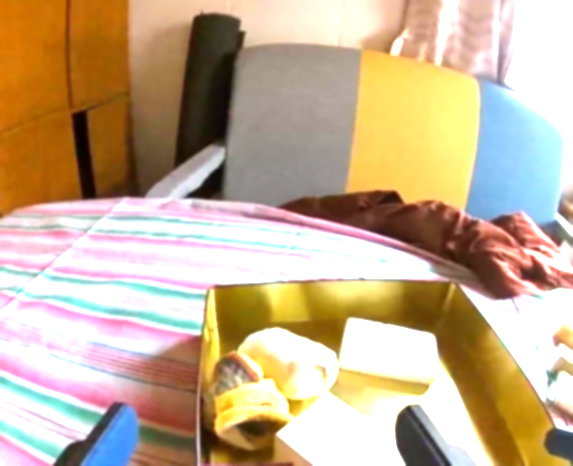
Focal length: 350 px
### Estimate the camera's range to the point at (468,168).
97.0 centimetres

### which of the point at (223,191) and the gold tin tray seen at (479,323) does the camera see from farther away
the point at (223,191)

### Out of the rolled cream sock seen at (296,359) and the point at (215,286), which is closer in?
the rolled cream sock seen at (296,359)

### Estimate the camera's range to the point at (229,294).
33.4 centimetres

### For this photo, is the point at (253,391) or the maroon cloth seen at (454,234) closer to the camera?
the point at (253,391)

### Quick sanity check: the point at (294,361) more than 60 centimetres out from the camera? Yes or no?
no

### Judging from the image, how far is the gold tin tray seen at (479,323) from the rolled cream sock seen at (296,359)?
20.3 centimetres

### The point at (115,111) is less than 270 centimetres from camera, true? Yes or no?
yes

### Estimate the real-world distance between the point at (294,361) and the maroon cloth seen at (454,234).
37.6 centimetres

